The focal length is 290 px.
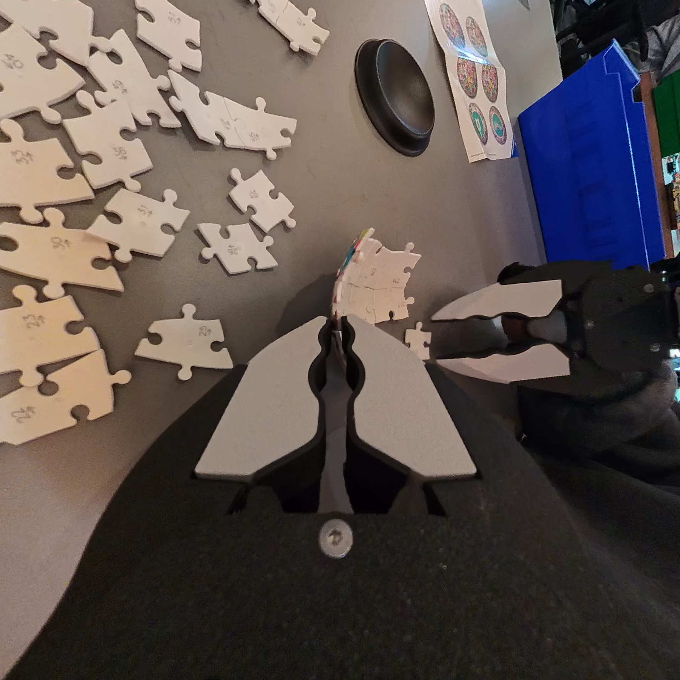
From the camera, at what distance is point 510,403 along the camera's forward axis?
1.080 feet

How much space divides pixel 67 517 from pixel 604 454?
0.410 metres

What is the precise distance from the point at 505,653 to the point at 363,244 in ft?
0.512

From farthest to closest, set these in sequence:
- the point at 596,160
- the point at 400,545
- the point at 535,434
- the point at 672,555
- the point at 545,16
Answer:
the point at 545,16 → the point at 596,160 → the point at 535,434 → the point at 672,555 → the point at 400,545

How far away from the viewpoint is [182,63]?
141mm

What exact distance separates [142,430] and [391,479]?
0.113m

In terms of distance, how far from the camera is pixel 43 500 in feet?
0.342

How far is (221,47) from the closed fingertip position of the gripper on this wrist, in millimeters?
164

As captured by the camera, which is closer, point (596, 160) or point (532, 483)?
point (532, 483)

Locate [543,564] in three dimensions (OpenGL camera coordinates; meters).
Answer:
(0.035, -0.039, -0.049)

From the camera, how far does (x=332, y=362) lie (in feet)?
0.612

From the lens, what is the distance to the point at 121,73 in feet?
0.414

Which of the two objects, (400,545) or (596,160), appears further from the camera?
(596,160)

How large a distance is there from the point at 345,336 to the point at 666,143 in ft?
6.068

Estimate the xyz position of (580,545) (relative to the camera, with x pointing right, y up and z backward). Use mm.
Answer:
(43, -37, -52)

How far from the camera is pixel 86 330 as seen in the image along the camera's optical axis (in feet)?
0.369

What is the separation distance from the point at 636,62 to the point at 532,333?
2.142 metres

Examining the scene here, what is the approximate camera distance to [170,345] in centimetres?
13.0

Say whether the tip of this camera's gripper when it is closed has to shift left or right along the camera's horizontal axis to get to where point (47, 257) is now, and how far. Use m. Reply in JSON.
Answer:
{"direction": "left", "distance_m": 0.109}

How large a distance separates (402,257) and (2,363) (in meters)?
0.197

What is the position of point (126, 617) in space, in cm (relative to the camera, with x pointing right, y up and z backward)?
(-3.0, -4.0, -4.1)

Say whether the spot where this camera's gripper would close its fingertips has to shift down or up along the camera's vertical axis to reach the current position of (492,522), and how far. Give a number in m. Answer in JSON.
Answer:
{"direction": "down", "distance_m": 0.045}

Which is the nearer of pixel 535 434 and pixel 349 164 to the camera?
pixel 349 164

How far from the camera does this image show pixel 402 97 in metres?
0.230

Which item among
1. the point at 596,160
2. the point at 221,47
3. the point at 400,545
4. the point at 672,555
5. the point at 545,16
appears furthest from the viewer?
the point at 545,16

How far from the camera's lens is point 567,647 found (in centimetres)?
3.8

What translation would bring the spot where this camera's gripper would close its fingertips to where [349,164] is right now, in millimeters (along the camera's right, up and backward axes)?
(8, 118, -64)
